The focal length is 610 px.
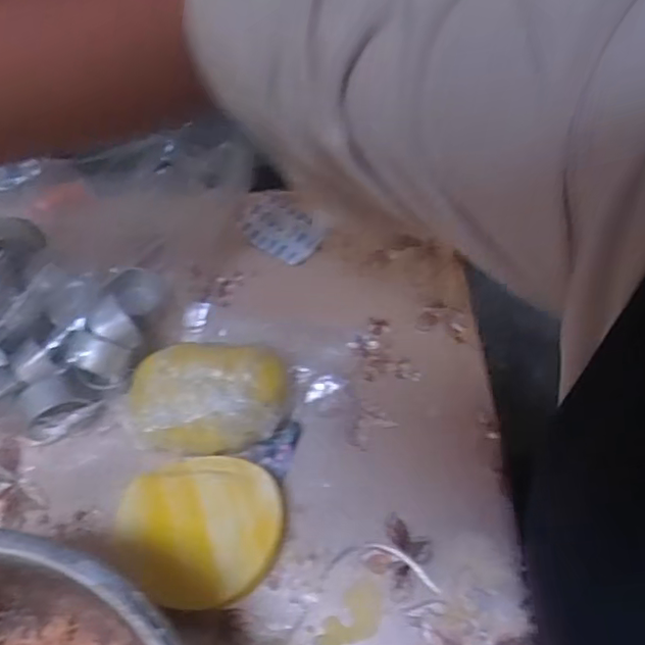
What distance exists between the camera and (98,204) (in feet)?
1.57

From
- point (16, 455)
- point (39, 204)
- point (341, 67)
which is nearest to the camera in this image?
point (341, 67)

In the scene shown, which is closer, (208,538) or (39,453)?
(208,538)

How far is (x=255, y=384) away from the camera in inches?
14.99

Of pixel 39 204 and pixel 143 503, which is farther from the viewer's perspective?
pixel 39 204

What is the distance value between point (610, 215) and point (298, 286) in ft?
0.96

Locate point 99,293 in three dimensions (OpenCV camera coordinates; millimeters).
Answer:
(-158, -20, 431)

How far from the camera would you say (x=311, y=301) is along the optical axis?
0.47 meters

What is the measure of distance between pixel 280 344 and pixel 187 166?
0.526 feet

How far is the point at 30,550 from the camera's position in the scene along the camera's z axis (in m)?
0.27

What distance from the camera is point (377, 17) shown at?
0.24 metres

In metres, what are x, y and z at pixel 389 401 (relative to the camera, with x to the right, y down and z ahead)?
(0.046, 0.055, 0.425)

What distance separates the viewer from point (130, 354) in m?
0.39

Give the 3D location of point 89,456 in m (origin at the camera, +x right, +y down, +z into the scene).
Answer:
(-0.155, 0.089, 0.400)

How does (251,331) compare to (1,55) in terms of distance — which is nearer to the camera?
(1,55)

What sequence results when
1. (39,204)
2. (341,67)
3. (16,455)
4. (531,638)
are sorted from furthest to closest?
(39,204), (16,455), (531,638), (341,67)

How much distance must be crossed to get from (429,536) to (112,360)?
0.742 feet

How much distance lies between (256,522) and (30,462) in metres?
0.16

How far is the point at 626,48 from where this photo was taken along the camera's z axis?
7.60 inches

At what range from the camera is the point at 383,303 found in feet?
1.54

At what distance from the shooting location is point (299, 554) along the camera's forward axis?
368 millimetres

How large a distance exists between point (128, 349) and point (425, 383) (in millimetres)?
204

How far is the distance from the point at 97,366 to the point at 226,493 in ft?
0.37
